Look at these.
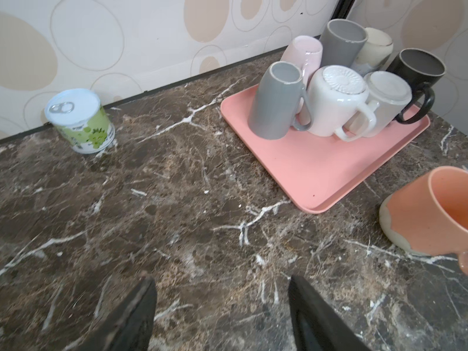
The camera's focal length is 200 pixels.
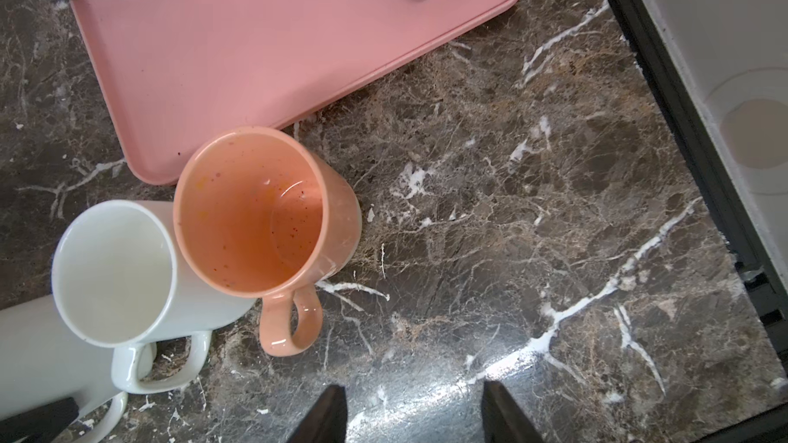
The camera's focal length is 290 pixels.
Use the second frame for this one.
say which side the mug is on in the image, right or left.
left
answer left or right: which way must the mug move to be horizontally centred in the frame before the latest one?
left
